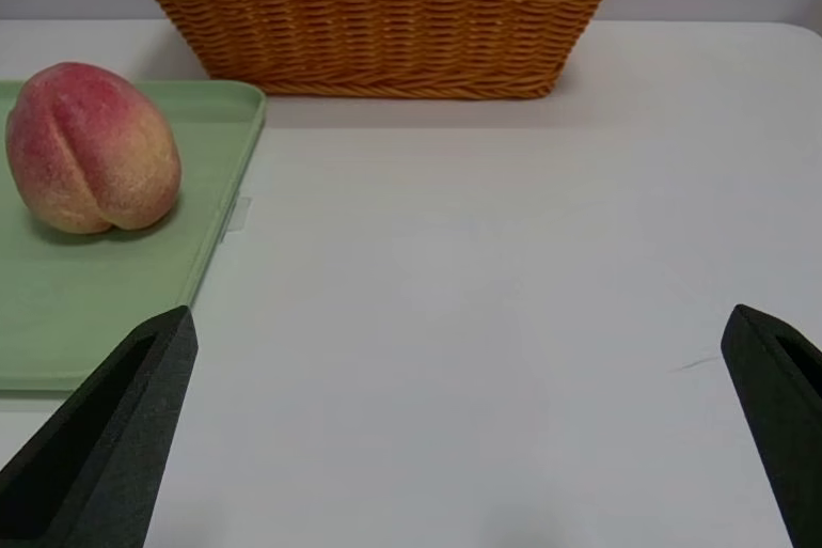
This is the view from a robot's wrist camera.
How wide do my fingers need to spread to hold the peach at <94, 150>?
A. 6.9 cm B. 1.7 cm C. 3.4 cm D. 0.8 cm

A

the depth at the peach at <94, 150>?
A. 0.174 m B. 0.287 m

B

